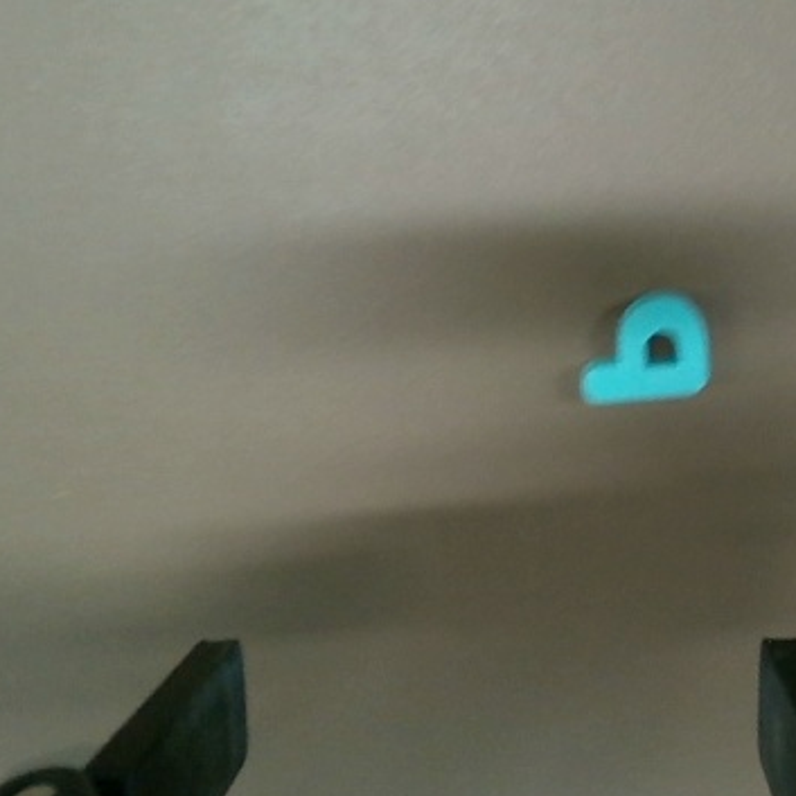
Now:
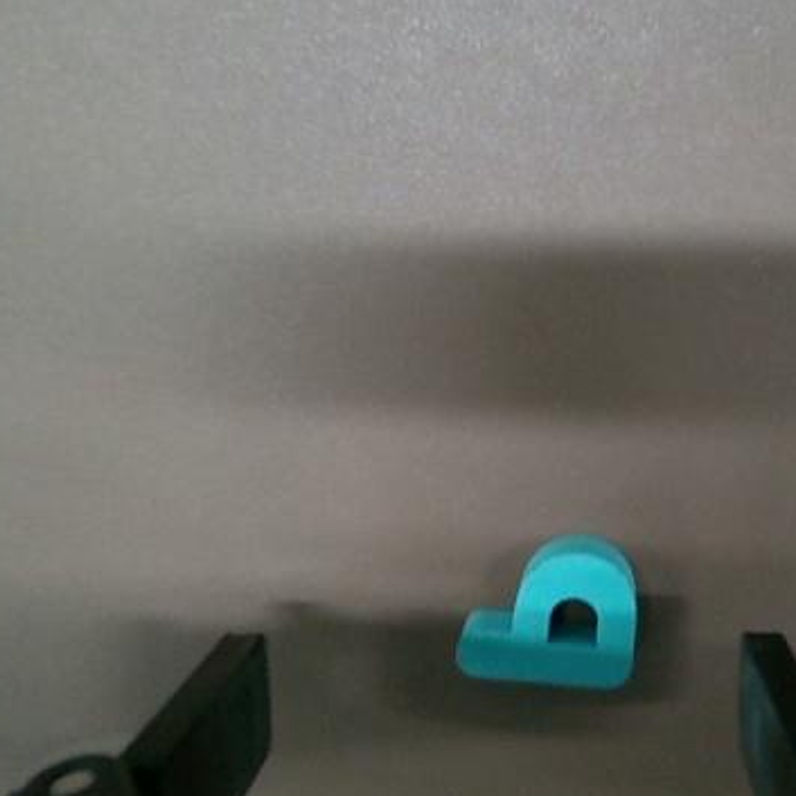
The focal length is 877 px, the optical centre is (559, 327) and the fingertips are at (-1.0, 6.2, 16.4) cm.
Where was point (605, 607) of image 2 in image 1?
[683, 334]
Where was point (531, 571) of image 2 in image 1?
[625, 319]
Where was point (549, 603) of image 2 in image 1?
[643, 337]
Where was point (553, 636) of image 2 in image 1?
[647, 363]
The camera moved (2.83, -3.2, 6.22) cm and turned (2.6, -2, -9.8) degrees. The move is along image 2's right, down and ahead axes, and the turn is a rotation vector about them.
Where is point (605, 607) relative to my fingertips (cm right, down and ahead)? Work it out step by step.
In image 1: (683, 334)
Lens distortion: small
Corrected for the turn = (683, 334) rotated by (-2.6, 2, 9.8) degrees = (708, 398)
Shift in y = 398 - 607 = -209 px
Pixels from centre = 398 - 327 = 71 px
Depth = (focal length * move down - pixels from centre * move ahead) / shift = (877 * (-3.2) - 71 * 6.22) / (-209) = (-2806.4 - 441.62) / (-209) = -3248.02 / (-209) = 15.5 cm
Right of the camera = (x - centre x) * depth / focal length = (605 - 559) * 15.5 / 877 = 0.8 cm
Down from the camera = (y - centre y) * depth / focal length = (607 - 327) * 15.5 / 877 = 4.9 cm
Offset = (right, down, depth) - fingertips = (0.8, 4.9, 15.5) - (-1.0, 6.2, 16.4) = (1.8, -1.3, -0.9) cm
Between the fingers? maybe
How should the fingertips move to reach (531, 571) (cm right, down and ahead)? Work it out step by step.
In image 1: (625, 319)
Lens distortion: small
Corrected for the turn = (625, 319) rotated by (-2.6, 2, 9.8) degrees = (653, 373)
Shift in y = 373 - 571 = -198 px
Pixels from centre = 373 - 327 = 46 px
Depth = (focal length * move down - pixels from centre * move ahead) / shift = (877 * (-3.2) - 46 * 6.22) / (-198) = (-2806.4 - 286.12) / (-198) = -3092.52 / (-198) = 15.6 cm
Right of the camera = (x - centre x) * depth / focal length = (531 - 559) * 15.6 / 877 = -0.5 cm
Down from the camera = (y - centre y) * depth / focal length = (571 - 327) * 15.6 / 877 = 4.3 cm
Offset = (right, down, depth) - fingertips = (-0.5, 4.3, 15.6) - (-1.0, 6.2, 16.4) = (0.5, -1.9, -0.8) cm
Between the fingers? no
